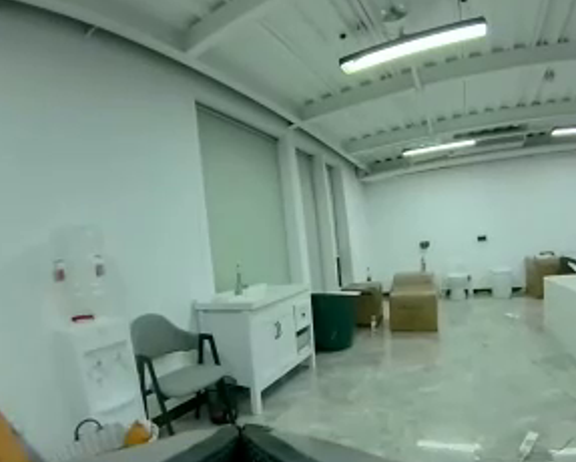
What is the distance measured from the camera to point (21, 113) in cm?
123.1

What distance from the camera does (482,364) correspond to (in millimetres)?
2287

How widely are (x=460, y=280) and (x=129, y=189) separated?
5.561 m

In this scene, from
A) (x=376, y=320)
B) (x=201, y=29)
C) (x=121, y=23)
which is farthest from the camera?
(x=376, y=320)

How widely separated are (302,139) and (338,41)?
5.559 feet

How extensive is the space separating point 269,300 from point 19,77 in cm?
208.8

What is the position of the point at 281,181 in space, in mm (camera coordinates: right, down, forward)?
(-70, -619, 3836)

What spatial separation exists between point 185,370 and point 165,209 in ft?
3.557

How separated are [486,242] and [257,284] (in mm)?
4390

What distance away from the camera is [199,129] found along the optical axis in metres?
2.667

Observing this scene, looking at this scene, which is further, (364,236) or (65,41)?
(364,236)

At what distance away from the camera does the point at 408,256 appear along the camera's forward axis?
5532 mm

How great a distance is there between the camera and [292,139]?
12.921 feet

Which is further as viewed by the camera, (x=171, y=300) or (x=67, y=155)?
(x=171, y=300)

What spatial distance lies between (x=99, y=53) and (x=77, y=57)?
0.587ft

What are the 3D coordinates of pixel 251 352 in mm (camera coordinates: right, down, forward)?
(-226, 790, 1868)

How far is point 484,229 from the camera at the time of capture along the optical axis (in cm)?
511.6

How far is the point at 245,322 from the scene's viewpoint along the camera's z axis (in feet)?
6.214

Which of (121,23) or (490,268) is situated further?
(490,268)

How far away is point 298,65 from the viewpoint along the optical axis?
9.584ft

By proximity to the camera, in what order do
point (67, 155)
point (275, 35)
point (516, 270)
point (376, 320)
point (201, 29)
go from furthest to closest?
point (516, 270), point (376, 320), point (275, 35), point (201, 29), point (67, 155)

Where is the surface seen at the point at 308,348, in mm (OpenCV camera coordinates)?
(194, 1038, 2585)

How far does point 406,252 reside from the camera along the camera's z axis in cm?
554.9
